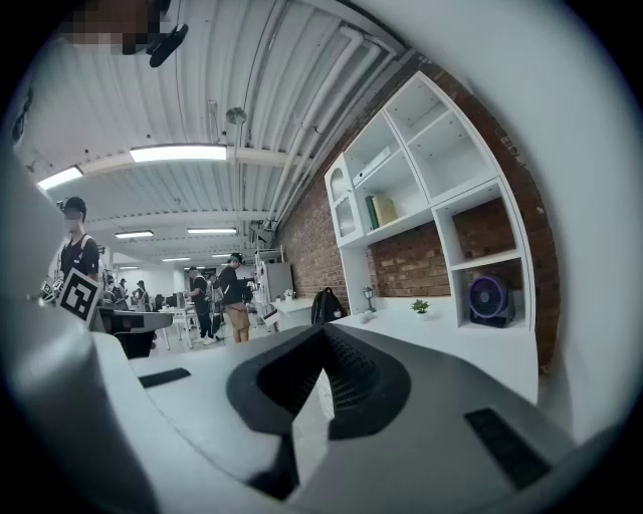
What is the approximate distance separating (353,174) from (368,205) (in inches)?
10.03

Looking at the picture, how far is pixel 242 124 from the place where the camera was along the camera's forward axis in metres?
1.449

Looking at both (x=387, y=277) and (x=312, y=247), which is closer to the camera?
(x=387, y=277)

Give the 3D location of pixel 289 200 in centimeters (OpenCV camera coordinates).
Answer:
(-61.4, -93.6, 268.0)

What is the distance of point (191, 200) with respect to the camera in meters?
2.632

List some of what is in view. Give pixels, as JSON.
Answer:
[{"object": "fan", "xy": [487, 298]}]

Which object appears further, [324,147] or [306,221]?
[306,221]

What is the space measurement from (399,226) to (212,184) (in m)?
3.192

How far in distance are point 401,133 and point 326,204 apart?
137.7 cm

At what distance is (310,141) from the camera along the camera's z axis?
1.548m

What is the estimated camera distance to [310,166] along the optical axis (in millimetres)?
1934

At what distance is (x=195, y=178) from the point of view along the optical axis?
2.095m

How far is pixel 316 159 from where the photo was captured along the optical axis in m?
1.840

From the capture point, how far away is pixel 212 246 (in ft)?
13.234

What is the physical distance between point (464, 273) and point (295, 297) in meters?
3.092

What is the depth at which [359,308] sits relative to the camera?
1.107 meters

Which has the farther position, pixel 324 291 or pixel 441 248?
pixel 324 291

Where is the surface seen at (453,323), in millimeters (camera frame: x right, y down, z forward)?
(572, 319, 512)
